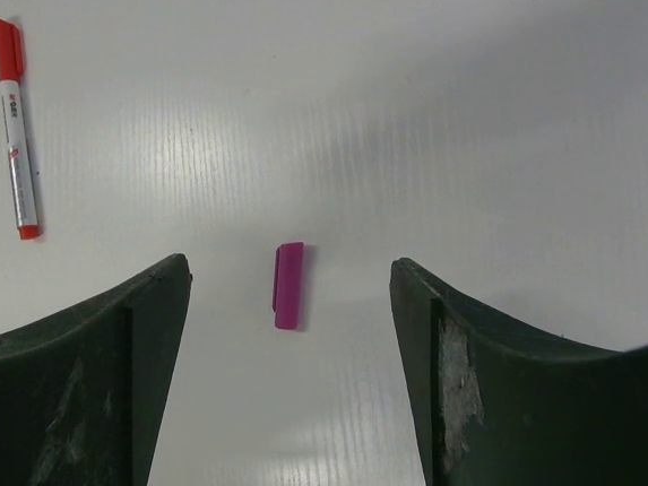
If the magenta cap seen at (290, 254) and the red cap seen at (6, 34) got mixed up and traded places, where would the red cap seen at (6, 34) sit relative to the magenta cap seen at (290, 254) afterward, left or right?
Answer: right
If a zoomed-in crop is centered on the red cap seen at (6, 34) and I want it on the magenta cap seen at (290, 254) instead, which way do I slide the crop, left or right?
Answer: right
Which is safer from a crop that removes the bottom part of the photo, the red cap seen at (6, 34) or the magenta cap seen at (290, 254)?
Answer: the red cap
